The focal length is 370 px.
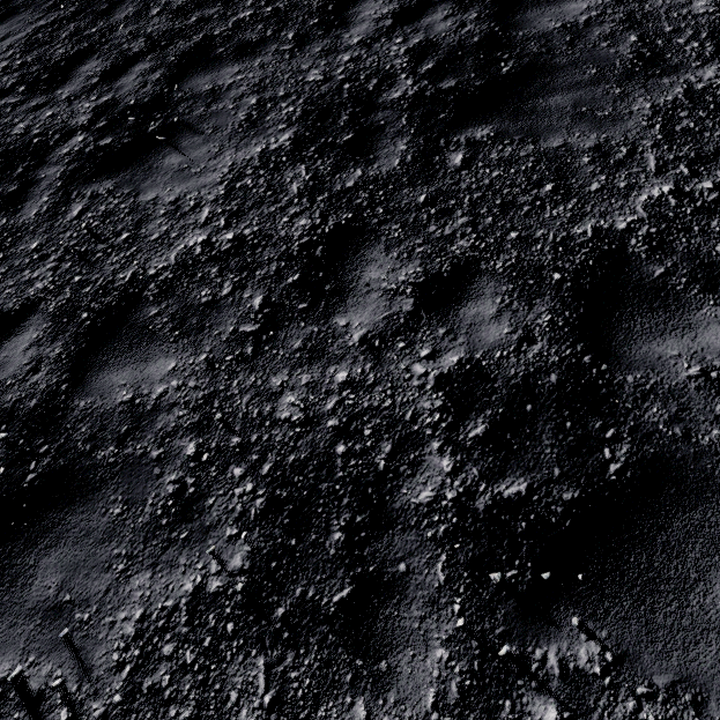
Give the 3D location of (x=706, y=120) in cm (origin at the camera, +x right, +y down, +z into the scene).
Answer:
(310, -214, 331)

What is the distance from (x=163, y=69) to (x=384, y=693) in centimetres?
712

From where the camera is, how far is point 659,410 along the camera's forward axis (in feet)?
7.87

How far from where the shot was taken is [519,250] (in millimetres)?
3055

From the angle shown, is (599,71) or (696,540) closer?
(696,540)

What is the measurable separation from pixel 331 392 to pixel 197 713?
2020mm

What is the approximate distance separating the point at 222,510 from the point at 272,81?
4879 millimetres

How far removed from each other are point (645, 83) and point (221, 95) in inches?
183

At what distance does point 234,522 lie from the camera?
2492mm

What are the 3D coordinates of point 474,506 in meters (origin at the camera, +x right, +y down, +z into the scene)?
(0.72, 0.92, 2.32)

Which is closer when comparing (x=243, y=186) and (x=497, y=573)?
(x=497, y=573)

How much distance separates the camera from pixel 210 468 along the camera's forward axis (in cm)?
267

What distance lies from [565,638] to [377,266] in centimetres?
278

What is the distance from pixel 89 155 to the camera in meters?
4.53

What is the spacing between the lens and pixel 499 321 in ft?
9.24

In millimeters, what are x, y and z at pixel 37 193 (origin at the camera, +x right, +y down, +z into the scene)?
(-3834, -1977, 4390)

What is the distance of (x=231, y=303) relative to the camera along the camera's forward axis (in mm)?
3258

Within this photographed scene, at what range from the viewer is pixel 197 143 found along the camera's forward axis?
4.28 m

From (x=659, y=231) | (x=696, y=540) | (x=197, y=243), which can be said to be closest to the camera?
(x=696, y=540)

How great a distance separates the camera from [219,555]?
2.42 metres

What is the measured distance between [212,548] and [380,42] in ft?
18.5

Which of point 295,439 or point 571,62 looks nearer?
point 295,439

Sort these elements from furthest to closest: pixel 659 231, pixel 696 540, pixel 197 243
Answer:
pixel 197 243, pixel 659 231, pixel 696 540
